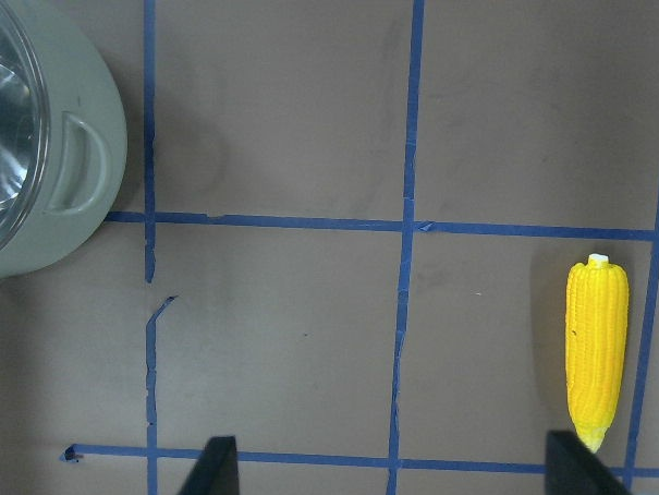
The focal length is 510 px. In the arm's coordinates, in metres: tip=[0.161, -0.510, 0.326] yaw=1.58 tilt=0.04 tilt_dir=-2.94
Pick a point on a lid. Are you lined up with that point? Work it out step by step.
Lid: at (15, 144)
Spot straight below the gripper: (368, 300)
Gap right in the image ≈ -0.296 m
Gap up in the image ≈ 0.147 m
Image right, in the arm's axes = (cos(yaw), sin(yaw)) = (cos(1.58), sin(1.58)) = (-0.009, 1.000)
Image up, in the arm's axes = (-sin(yaw), cos(yaw)) = (-1.000, -0.009)
Move = gap right × image right + gap up × image up = -0.296 × (-0.009, 1.000) + 0.147 × (-1.000, -0.009) = (-0.144, -0.297) m
New position = tip + move = (0.161, -0.510) + (-0.144, -0.297) = (0.017, -0.807) m
Distance to move = √((-0.144)² + (-0.297)²) = 0.330 m
Lined up (within 0.02 m)? 0.330 ≥ 0.02, so no
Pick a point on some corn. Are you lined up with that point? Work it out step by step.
Corn: at (596, 286)
Spot straight below the gripper: (368, 300)
Gap right in the image ≈ 0.196 m
Gap up in the image ≈ 0.014 m
Image right, in the arm's axes = (cos(yaw), sin(yaw)) = (cos(1.58), sin(1.58)) = (-0.009, 1.000)
Image up, in the arm's axes = (-sin(yaw), cos(yaw)) = (-1.000, -0.009)
Move = gap right × image right + gap up × image up = 0.196 × (-0.009, 1.000) + 0.014 × (-1.000, -0.009) = (-0.016, 0.196) m
New position = tip + move = (0.161, -0.510) + (-0.016, 0.196) = (0.145, -0.314) m
Distance to move = √((-0.016)² + 0.196²) = 0.197 m
Lined up (within 0.02 m)? 0.197 ≥ 0.02, so no
